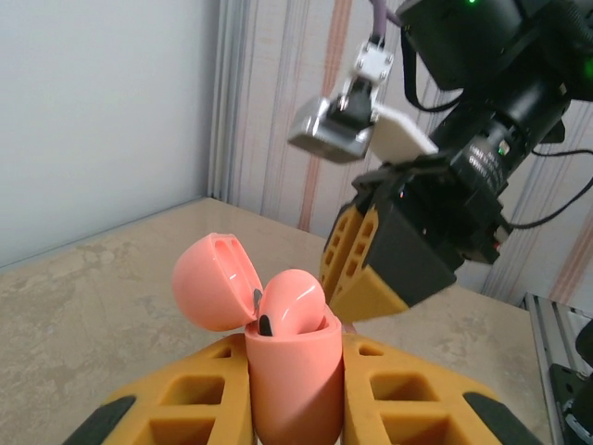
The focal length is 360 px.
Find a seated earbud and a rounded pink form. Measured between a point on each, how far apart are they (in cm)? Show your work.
Seated earbud: pixel (293, 298), depth ≈ 7.7 cm
Rounded pink form: pixel (217, 282), depth ≈ 7.1 cm
Difference in the image plane ≈ 1.6 cm
Depth difference = 7.7 - 7.1 = 0.6 cm
Distance = √(difference in the image plane² + depth difference²) = √(1.6² + 0.6²) = 1.7 cm
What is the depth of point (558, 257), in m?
0.64
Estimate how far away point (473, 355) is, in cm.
49.5
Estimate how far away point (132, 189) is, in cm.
79.2
